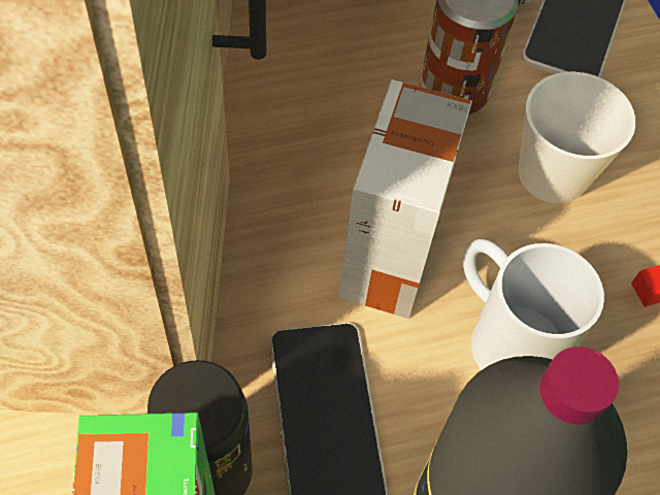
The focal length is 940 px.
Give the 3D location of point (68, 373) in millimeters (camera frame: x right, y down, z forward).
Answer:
(-178, 86, 635)

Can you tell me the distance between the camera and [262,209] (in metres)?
0.804

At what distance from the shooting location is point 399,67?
890mm

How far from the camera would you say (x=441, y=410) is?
72.3 centimetres

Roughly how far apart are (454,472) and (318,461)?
230mm

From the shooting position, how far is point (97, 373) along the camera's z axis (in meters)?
0.633

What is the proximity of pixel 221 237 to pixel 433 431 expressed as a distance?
22.7cm

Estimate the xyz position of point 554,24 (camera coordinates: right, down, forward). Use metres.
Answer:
(0.216, -0.216, 0.915)

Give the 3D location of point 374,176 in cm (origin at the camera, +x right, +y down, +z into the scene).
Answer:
(3.0, -4.7, 62.9)

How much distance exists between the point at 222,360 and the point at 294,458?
9.9cm

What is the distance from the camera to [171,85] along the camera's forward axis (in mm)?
446

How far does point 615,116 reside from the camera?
0.787 meters

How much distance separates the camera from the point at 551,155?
754mm

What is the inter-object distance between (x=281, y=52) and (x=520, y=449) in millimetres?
552

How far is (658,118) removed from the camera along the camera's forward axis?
0.875 m

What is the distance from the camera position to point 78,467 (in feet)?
1.481

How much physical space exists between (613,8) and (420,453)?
1.620 feet
